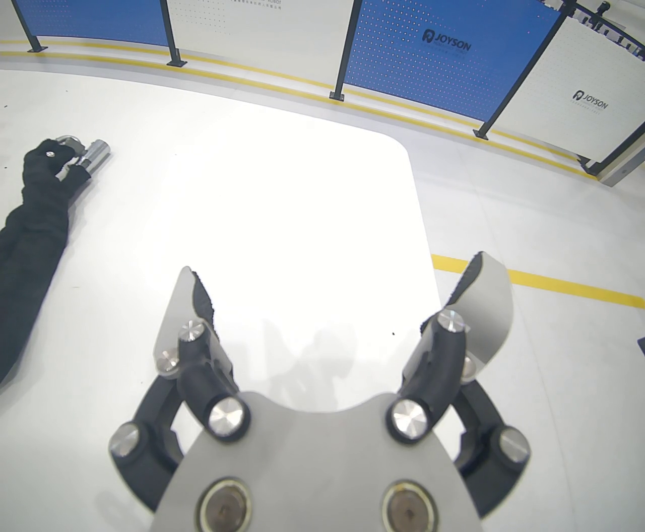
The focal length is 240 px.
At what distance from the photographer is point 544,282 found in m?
1.314

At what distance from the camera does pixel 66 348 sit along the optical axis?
0.561ft

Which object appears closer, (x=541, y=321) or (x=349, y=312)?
(x=349, y=312)

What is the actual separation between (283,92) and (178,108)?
2.088 m

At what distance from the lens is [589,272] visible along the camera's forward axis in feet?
4.635

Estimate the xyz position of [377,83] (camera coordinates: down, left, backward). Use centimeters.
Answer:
(-154.2, -49.1, -210.9)

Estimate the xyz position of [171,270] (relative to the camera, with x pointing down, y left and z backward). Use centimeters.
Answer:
(1.4, 14.0, -22.1)

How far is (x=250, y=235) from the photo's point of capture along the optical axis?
0.839 ft

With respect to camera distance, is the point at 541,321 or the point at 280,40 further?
the point at 280,40

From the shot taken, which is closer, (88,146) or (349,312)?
(349,312)

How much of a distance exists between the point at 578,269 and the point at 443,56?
1.836m

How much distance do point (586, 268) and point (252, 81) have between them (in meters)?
2.876

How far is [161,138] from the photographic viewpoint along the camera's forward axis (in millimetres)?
316

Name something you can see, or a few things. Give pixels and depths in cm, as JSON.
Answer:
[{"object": "metal cylinder", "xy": [95, 151], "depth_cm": 26.4}]

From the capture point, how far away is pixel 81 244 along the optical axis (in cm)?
21.8

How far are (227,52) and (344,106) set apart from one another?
3.795ft

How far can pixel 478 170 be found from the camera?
187.5 cm

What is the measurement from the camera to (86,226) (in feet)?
0.749
